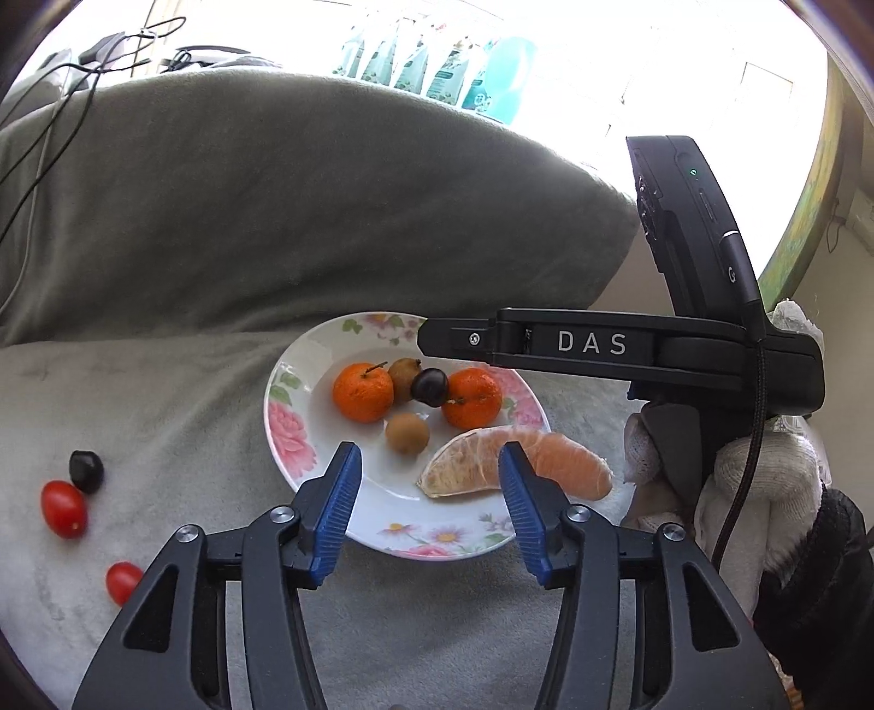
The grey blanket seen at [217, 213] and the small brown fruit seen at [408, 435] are 20.4 cm apart.
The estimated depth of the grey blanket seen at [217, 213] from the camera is 18.7 cm.
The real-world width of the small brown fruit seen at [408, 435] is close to 2.6 cm.
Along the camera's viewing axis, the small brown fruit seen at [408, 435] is 19.2 cm out.
